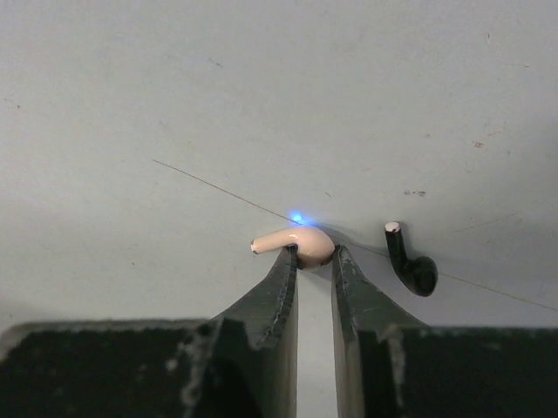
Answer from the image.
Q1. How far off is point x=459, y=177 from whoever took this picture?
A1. about 12.6 centimetres

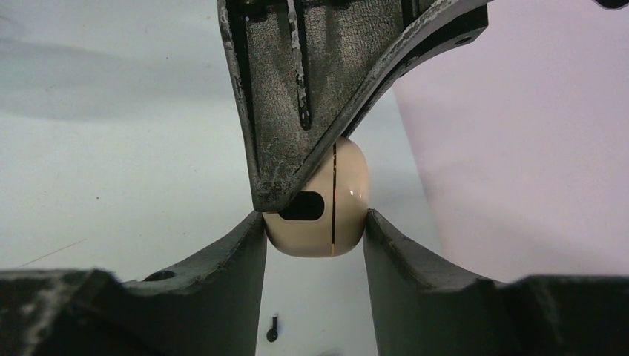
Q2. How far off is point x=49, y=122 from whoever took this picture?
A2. about 34.2 centimetres

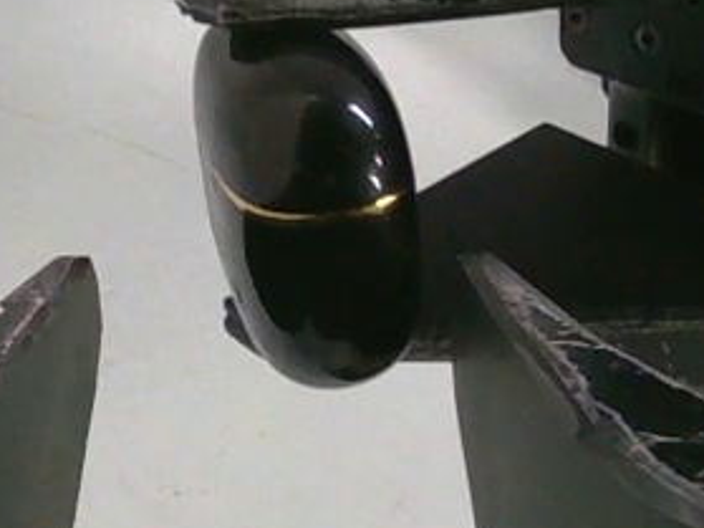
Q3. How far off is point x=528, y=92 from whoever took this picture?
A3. about 54.4 centimetres

